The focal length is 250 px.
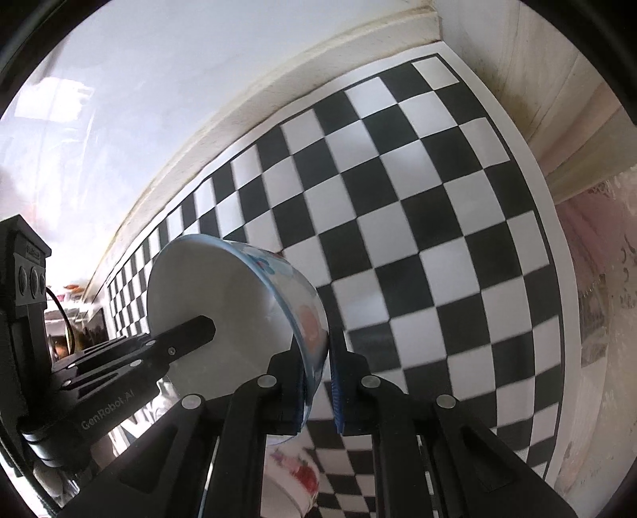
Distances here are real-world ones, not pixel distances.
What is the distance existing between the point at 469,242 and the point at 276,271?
0.14 metres

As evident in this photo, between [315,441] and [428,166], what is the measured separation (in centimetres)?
28.0

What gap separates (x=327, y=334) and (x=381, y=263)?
93 mm

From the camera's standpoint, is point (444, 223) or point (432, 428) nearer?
point (432, 428)

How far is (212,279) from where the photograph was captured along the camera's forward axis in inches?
5.59

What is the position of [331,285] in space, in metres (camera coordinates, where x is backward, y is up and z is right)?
(-0.205, -0.012, 0.012)

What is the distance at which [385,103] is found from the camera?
6.99 inches

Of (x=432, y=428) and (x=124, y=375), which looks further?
(x=124, y=375)

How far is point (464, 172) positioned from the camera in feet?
0.51

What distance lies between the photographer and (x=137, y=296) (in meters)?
0.38

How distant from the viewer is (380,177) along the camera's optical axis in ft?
0.61

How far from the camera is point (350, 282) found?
0.20 m

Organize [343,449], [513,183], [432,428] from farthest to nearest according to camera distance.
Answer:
[343,449] → [513,183] → [432,428]

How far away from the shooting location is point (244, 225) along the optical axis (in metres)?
0.25

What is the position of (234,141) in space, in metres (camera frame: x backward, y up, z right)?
(-0.237, 0.144, -0.092)

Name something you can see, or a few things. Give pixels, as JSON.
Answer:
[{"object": "lace cloth", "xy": [597, 319]}]

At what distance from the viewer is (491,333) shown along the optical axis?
0.15m

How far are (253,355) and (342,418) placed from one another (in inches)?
4.16
